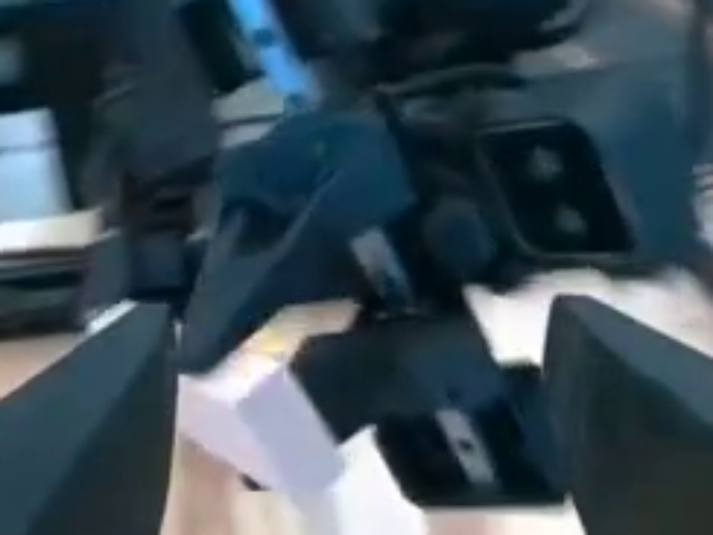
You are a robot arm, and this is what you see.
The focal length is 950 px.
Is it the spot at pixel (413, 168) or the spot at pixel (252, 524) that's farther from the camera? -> Between the spot at pixel (413, 168) and the spot at pixel (252, 524), the more distant from the lens is the spot at pixel (252, 524).
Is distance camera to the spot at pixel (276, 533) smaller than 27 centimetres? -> No
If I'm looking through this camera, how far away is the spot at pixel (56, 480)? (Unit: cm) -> Looking through the camera, the spot at pixel (56, 480) is about 6.6 centimetres away.
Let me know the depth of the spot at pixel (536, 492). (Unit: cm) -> Relative to the camera, the spot at pixel (536, 492) sits at a depth of 30.7 centimetres.
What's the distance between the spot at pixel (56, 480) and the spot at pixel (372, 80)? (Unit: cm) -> The spot at pixel (372, 80) lies at a distance from the spot at pixel (56, 480) of about 22.2 centimetres.
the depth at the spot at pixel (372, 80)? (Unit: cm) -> The photo places the spot at pixel (372, 80) at a depth of 27.6 centimetres.
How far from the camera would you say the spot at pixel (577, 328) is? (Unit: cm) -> Looking through the camera, the spot at pixel (577, 328) is about 10.1 centimetres away.
